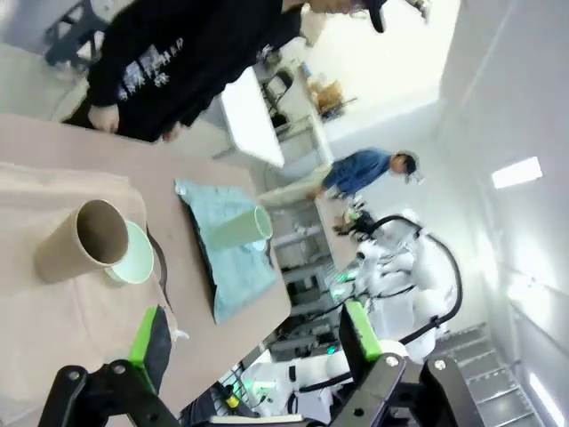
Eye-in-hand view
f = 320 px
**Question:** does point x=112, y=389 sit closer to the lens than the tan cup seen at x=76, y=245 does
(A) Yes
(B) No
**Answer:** A

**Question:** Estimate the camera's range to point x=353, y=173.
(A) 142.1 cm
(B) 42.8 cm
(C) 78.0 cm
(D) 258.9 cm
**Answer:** D

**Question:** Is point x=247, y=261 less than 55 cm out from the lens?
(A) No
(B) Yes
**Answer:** A

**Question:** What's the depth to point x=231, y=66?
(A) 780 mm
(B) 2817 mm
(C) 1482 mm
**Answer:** A

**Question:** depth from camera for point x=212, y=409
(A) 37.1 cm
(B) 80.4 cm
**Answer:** B

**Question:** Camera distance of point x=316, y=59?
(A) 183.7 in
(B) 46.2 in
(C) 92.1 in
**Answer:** A

